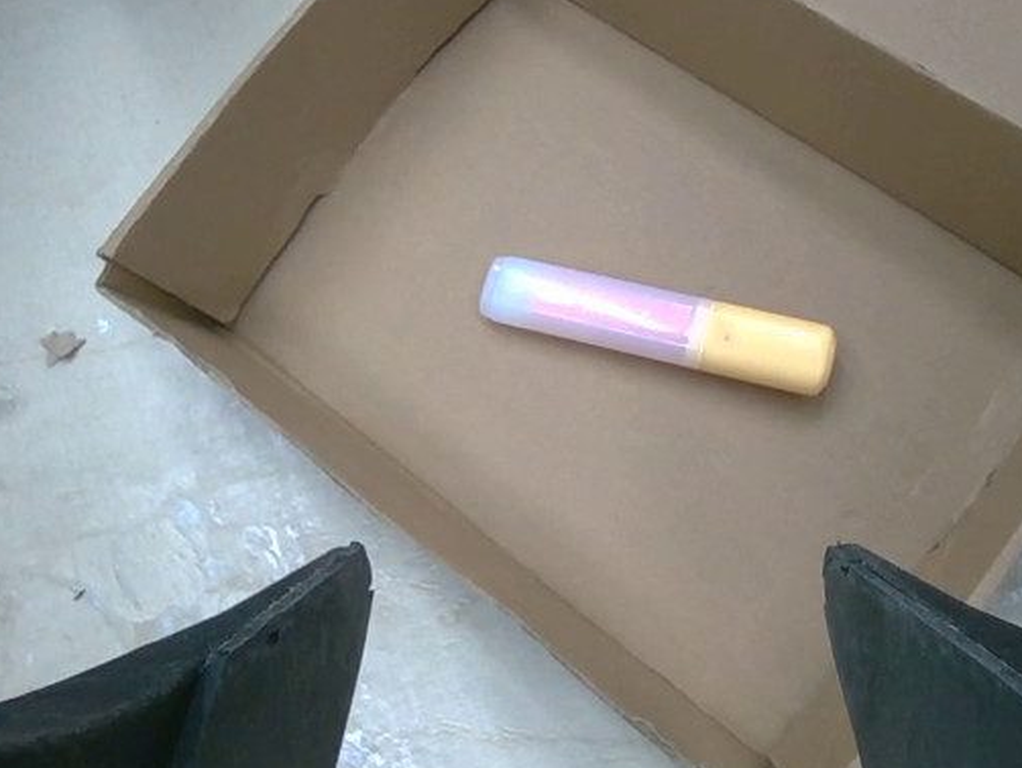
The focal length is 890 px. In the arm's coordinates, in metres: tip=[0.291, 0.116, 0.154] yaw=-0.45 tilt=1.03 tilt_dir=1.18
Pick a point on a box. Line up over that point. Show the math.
Box: pixel (546, 92)
Spot straight below the gripper: (641, 555)
Gap right in the image ≈ -0.034 m
Gap up in the image ≈ 0.170 m
Image right, in the arm's axes = (cos(yaw), sin(yaw)) = (cos(-0.45), sin(-0.45)) = (0.900, -0.435)
Image up, in the arm's axes = (-sin(yaw), cos(yaw)) = (0.435, 0.900)
Move = gap right × image right + gap up × image up = -0.034 × (0.900, -0.435) + 0.170 × (0.435, 0.900) = (0.043, 0.168) m
Target = tip + move = (0.291, 0.116) + (0.043, 0.168) = (0.334, 0.284) m
Length of the move = √(0.043² + 0.168²) = 0.173 m
Lined up before moving (within 0.02 m)? 0.173 ≥ 0.02, so no
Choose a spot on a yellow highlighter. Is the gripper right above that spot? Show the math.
Yellow highlighter: pixel (768, 349)
Spot straight below the gripper: (641, 555)
Gap right in the image ≈ 0.042 m
Gap up in the image ≈ 0.063 m
Image right, in the arm's axes = (cos(yaw), sin(yaw)) = (cos(-0.45), sin(-0.45)) = (0.900, -0.435)
Image up, in the arm's axes = (-sin(yaw), cos(yaw)) = (0.435, 0.900)
Move = gap right × image right + gap up × image up = 0.042 × (0.900, -0.435) + 0.063 × (0.435, 0.900) = (0.065, 0.038) m
Target = tip + move = (0.291, 0.116) + (0.065, 0.038) = (0.356, 0.154) m
Length of the move = √(0.065² + 0.038²) = 0.075 m
Lined up (within 0.02 m)? 0.075 ≥ 0.02, so no
